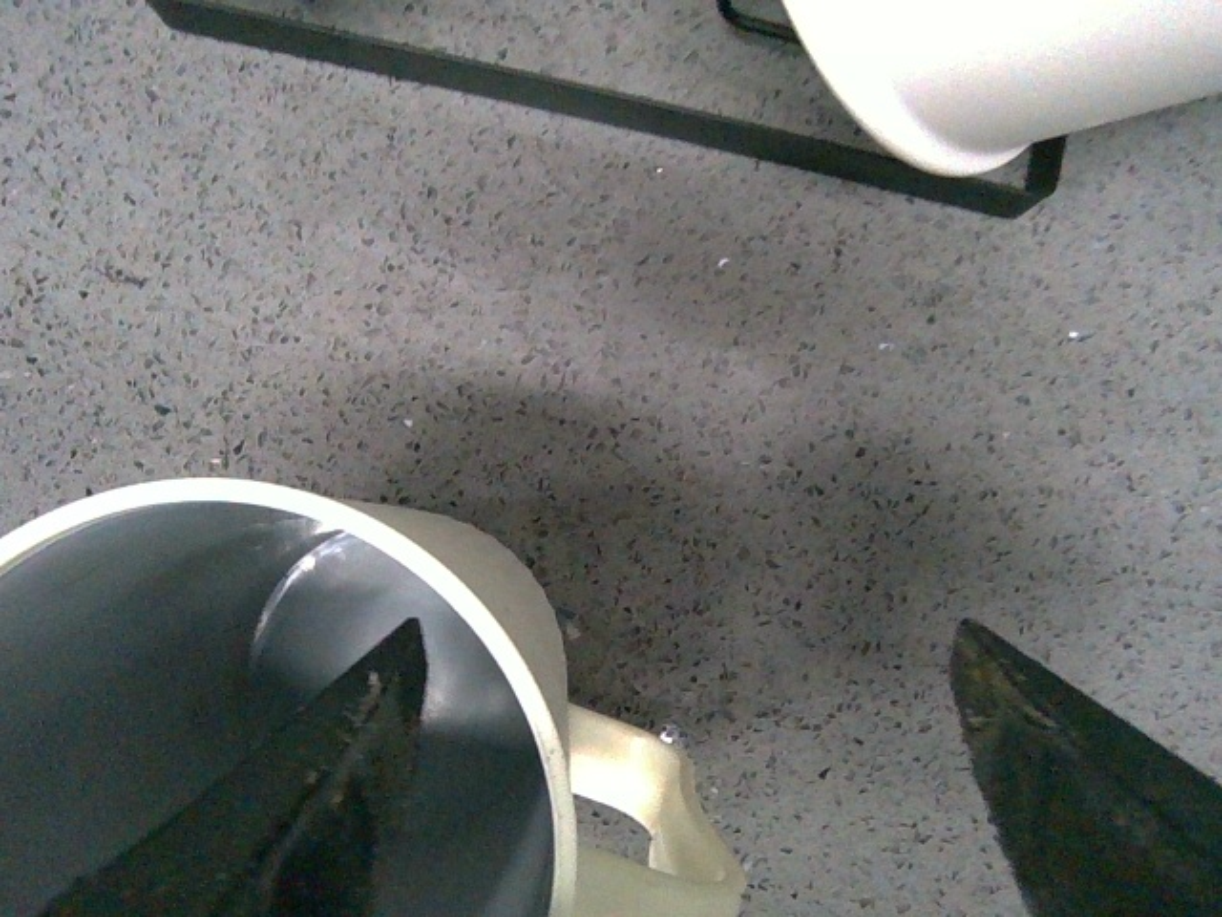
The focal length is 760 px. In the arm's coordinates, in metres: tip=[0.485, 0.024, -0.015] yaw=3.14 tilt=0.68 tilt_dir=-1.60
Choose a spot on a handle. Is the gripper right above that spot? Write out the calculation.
Handle: pixel (621, 768)
Going straight down, the gripper lands at: (635, 616)
Gap right in the picture ≈ -0.004 m
Gap up in the picture ≈ -0.026 m
Picture right, in the arm's axes = (cos(yaw), sin(yaw)) = (cos(3.14), sin(3.14)) = (-1.000, 0.002)
Picture up, in the arm's axes = (-sin(yaw), cos(yaw)) = (-0.002, -1.000)
Move = gap right * picture right + gap up * picture up = -0.004 * (-1.000, 0.002) + (-0.026) * (-0.002, -1.000) = (0.004, 0.026) m
New position = tip + move = (0.485, 0.024) + (0.004, 0.026) = (0.489, 0.050) m
Distance to move = sqrt(0.004^2 + 0.026^2) = 0.026 m
Lined up (within 0.02 m)? 0.026 >= 0.02, so no
